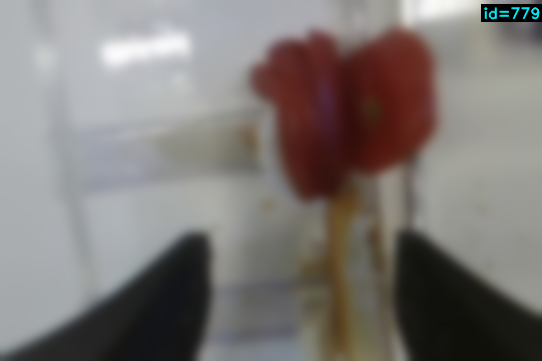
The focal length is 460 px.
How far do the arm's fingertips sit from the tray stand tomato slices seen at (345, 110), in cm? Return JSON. {"answer_cm": 10.7}
